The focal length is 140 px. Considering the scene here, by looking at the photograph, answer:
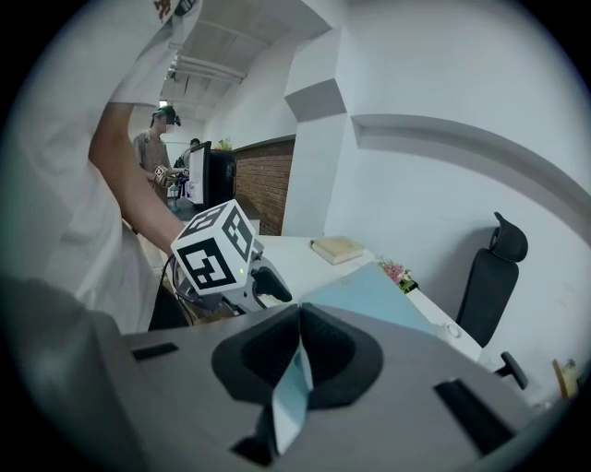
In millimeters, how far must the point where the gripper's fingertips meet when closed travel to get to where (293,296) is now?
270

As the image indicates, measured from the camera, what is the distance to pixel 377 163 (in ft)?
2.363

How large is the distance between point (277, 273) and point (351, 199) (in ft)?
2.607

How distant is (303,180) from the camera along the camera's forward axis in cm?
90.2

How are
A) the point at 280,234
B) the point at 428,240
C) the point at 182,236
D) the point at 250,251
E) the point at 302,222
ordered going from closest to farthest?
1. the point at 182,236
2. the point at 250,251
3. the point at 428,240
4. the point at 302,222
5. the point at 280,234

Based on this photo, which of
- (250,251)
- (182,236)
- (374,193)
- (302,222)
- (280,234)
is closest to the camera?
(182,236)

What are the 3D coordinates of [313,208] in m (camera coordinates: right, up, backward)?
(0.085, 0.155, -0.879)

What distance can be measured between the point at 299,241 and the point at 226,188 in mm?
966

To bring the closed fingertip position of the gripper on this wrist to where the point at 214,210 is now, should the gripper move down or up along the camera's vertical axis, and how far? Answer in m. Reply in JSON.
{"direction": "up", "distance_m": 0.079}

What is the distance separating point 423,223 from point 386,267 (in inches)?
18.14

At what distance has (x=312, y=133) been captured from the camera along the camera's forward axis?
2.584 feet

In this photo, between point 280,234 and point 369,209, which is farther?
point 280,234

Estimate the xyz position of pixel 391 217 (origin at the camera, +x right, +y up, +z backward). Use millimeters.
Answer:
(537, 92, -726)

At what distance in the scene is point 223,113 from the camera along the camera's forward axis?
1.975 meters

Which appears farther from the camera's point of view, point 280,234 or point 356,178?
point 280,234

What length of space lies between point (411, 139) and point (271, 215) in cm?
135.1

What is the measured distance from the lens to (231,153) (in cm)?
103.4

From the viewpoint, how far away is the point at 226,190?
1.193 m

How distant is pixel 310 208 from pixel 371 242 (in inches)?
17.82

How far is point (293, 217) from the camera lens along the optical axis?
1.020 meters

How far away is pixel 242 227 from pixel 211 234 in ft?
0.171

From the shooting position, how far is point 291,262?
501 millimetres

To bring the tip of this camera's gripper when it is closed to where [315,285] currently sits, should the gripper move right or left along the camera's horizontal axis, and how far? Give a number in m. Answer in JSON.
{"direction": "right", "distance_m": 0.053}

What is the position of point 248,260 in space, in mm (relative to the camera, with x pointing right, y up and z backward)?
(-59, -32, -151)

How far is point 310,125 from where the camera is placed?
0.785m

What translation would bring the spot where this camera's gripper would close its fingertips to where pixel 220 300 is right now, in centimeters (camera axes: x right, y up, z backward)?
(-8.3, -2.3, -2.8)

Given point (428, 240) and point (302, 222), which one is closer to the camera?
point (428, 240)
